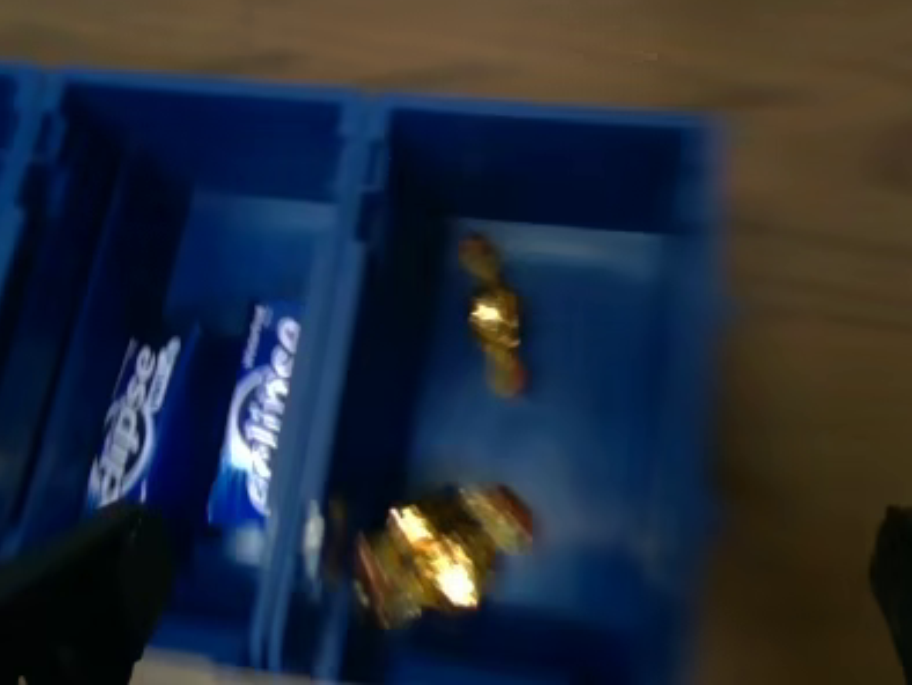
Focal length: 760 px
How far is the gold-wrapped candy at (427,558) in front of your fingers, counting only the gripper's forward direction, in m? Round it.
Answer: Something like 0.10 meters.
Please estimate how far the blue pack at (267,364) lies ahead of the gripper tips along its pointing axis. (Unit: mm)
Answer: That'd be 129 millimeters.
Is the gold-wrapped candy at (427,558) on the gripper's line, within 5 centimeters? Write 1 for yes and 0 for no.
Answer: 0
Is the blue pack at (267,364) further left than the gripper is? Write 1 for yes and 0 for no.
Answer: 1
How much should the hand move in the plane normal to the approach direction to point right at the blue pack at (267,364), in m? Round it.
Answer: It's 0.09 meters to the left and 0.07 meters down in the gripper's frame.
